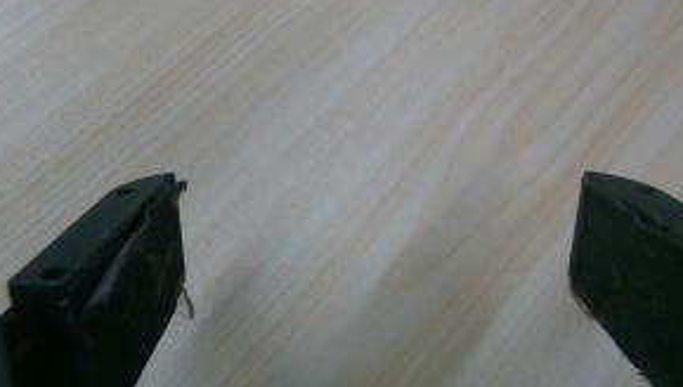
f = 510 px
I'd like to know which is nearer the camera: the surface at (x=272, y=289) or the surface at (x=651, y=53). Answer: surface at (x=272, y=289)
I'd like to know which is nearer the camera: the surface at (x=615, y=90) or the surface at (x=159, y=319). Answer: surface at (x=159, y=319)
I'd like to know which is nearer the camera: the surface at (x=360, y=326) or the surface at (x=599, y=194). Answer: surface at (x=599, y=194)
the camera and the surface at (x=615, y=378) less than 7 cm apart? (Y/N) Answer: N
